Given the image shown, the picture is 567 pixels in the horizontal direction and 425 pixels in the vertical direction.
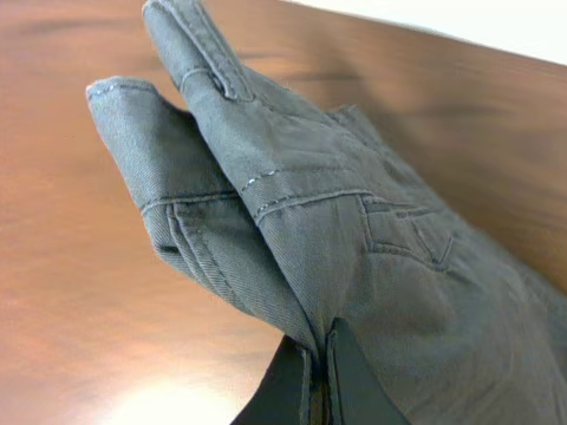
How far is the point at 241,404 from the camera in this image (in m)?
0.264

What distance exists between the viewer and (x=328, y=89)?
1.048ft

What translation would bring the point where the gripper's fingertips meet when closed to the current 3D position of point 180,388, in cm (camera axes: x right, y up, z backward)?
(-7.8, -8.6, -17.3)

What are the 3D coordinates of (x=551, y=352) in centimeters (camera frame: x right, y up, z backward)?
(19.4, -10.2, -26.1)

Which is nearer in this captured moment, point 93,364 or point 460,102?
point 93,364

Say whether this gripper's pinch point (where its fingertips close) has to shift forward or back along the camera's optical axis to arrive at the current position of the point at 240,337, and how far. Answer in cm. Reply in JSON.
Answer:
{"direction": "forward", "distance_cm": 18.0}

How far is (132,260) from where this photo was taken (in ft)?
0.956

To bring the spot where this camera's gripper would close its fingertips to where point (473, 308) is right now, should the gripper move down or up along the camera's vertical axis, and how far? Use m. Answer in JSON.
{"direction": "down", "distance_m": 0.033}

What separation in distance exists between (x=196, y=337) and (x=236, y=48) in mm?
236

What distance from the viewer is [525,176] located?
0.295 meters

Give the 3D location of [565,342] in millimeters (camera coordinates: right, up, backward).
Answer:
(207, -96, -263)

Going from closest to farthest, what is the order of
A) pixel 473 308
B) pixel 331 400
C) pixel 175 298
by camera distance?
pixel 331 400 < pixel 473 308 < pixel 175 298

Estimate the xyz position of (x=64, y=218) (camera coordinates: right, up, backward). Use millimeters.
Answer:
(-164, -5, -302)

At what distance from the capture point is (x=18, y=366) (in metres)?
0.277

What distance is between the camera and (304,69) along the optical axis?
12.80 inches

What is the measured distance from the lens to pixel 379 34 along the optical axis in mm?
331

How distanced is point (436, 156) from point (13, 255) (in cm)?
33.0

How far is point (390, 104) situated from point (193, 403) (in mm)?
271

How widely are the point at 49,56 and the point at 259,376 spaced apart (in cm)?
31.2

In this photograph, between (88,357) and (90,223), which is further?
(90,223)

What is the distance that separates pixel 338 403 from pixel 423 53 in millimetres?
335

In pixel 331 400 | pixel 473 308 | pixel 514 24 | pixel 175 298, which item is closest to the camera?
pixel 331 400

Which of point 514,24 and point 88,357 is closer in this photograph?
point 88,357

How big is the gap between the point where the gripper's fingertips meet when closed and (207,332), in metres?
0.198

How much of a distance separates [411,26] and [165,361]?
339 millimetres

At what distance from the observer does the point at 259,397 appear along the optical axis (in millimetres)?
64

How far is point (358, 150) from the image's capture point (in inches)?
11.28
